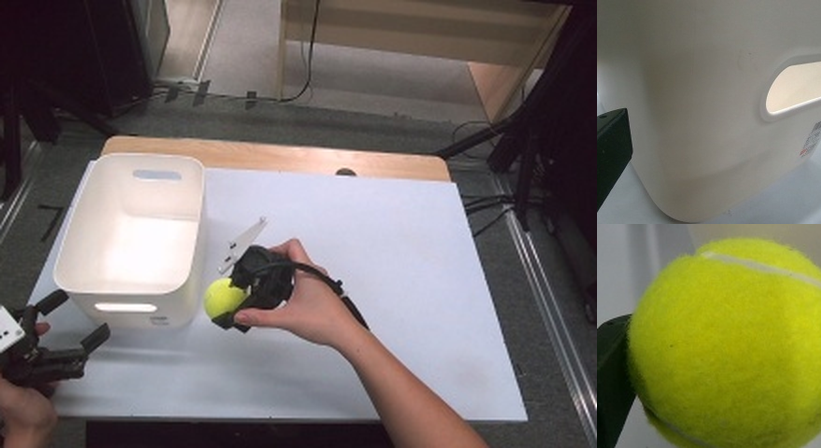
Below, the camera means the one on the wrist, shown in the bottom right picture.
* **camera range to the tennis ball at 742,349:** 7 cm
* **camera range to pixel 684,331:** 7 cm
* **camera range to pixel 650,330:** 8 cm
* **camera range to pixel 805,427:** 7 cm
